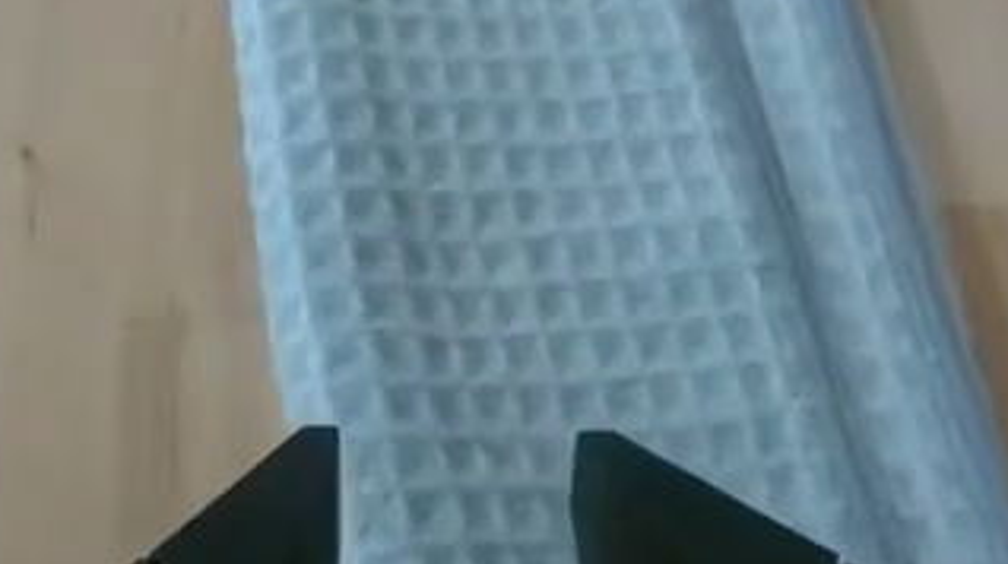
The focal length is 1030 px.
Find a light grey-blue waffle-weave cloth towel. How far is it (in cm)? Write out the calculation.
Position in the image: (588, 207)
Endpoints: (272, 321), (931, 226)
Size in pixels = sqrt((931 - 272)^2 + (321 - 226)^2) = 666 px
Actual size: about 10.2 cm
Distance = focal length * actual size / size in pixels = 1030 * 10.2 / 666 = 15.8 cm
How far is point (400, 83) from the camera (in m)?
0.162
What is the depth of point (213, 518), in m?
0.083
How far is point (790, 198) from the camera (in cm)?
16.0
